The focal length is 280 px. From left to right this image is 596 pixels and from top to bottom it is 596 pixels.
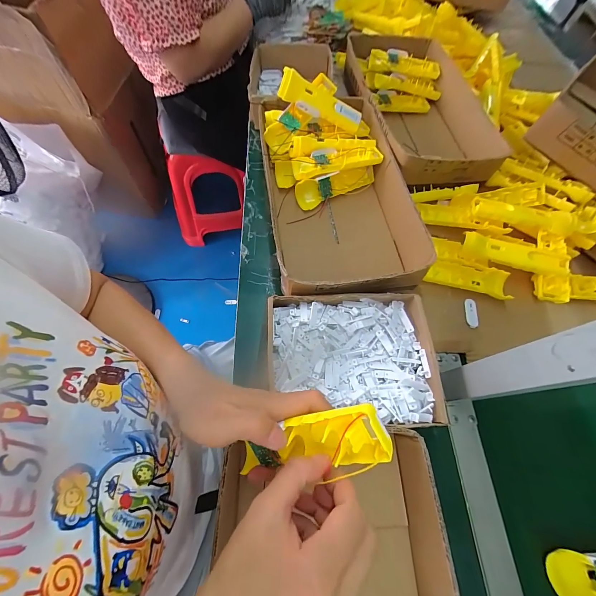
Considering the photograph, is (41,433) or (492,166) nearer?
(41,433)

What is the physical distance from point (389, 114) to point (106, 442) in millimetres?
799

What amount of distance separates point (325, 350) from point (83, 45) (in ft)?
4.026

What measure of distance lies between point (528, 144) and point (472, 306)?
0.381 m

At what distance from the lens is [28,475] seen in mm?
162

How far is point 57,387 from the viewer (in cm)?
19.2

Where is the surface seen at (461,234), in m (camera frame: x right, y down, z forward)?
(0.297, -0.115, 0.509)

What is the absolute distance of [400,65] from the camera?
0.654 metres

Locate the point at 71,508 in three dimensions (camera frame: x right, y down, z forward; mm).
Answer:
(-142, 132, 176)

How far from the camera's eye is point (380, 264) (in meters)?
0.511

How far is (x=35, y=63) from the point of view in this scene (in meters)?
0.774

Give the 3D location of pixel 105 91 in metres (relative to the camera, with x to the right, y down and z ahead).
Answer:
(-0.679, -0.728, 0.988)

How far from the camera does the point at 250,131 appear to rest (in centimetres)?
63.8

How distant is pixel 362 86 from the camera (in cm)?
61.2

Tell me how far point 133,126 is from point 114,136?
114mm

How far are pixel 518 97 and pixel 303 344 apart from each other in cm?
78.2

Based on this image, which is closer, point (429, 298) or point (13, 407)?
point (13, 407)

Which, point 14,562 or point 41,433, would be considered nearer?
point 14,562

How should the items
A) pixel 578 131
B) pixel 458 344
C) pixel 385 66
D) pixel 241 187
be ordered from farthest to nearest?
1. pixel 241 187
2. pixel 385 66
3. pixel 578 131
4. pixel 458 344

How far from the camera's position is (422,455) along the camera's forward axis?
0.307m

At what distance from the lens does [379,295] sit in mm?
386

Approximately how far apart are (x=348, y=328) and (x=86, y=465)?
30.3 centimetres

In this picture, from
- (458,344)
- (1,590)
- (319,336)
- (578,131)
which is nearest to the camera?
(1,590)
